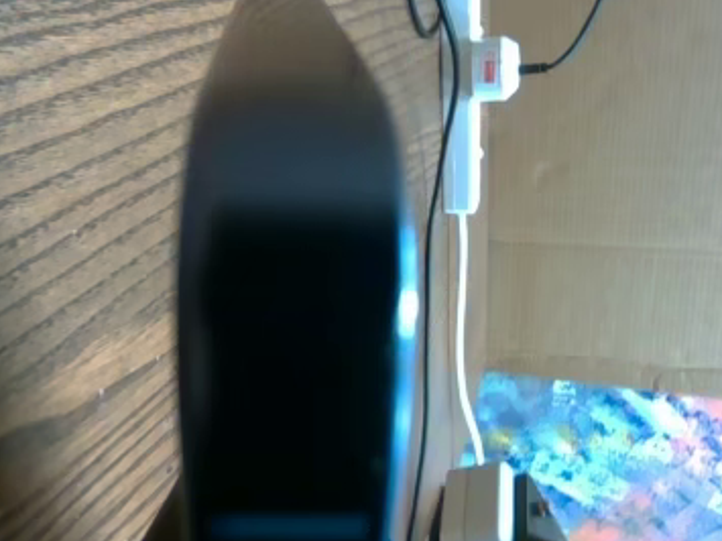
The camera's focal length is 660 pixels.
Of the spot at (125, 517) and the spot at (432, 114), the one farther from the camera is the spot at (432, 114).
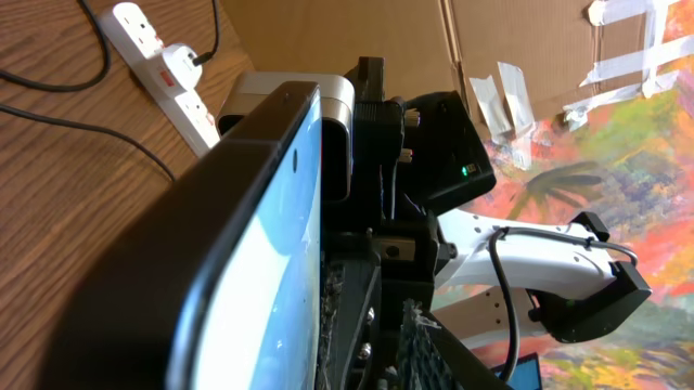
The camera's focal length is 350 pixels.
Of the spot at (665, 278) and the spot at (358, 94), the one farther from the camera is the spot at (665, 278).
